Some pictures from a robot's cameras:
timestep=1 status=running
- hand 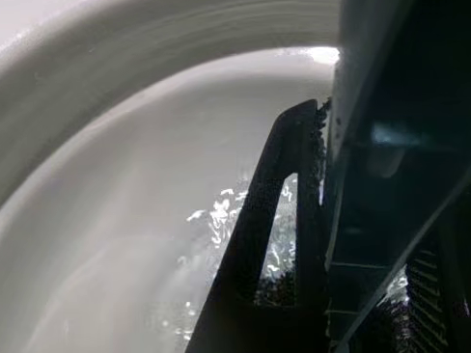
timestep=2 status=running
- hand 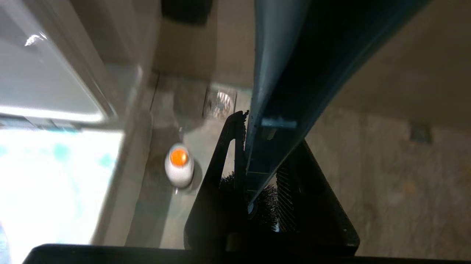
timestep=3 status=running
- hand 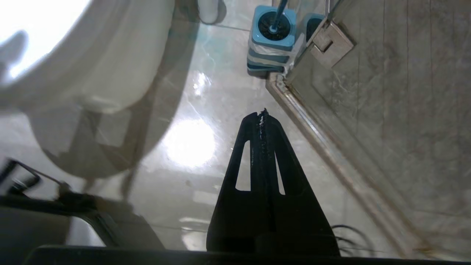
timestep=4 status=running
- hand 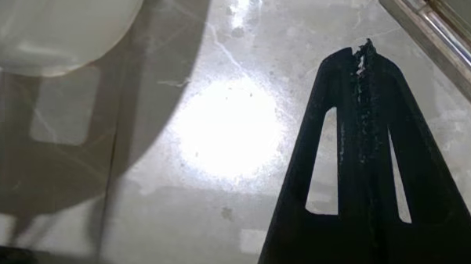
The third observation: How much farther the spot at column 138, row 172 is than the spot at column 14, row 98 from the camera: 36.4 centimeters.
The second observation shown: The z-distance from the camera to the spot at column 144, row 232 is 60.4 centimeters.
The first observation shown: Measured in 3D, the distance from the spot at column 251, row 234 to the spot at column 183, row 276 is 19.0 centimeters.
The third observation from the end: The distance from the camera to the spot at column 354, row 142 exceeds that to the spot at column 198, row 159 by 10.9 centimeters.
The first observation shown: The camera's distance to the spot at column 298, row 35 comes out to 25.2 centimeters.
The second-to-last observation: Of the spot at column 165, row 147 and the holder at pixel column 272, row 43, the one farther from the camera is the spot at column 165, row 147.
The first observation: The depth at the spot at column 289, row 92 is 26.9 centimeters.
